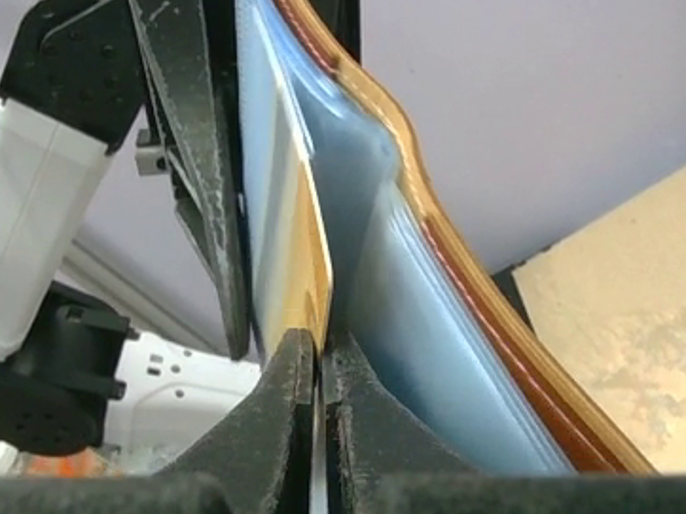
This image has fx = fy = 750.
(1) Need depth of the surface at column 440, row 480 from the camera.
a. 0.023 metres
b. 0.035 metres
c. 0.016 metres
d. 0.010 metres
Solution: b
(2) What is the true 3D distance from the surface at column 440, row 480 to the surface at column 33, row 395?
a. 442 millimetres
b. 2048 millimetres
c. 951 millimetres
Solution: a
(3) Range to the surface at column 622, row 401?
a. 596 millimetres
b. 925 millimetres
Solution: a
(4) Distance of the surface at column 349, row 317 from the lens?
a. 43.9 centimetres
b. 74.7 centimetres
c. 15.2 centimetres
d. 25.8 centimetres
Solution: c
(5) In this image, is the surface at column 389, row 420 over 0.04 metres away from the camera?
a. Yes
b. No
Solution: a
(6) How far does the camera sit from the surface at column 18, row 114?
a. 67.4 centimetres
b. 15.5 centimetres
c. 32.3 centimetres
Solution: c
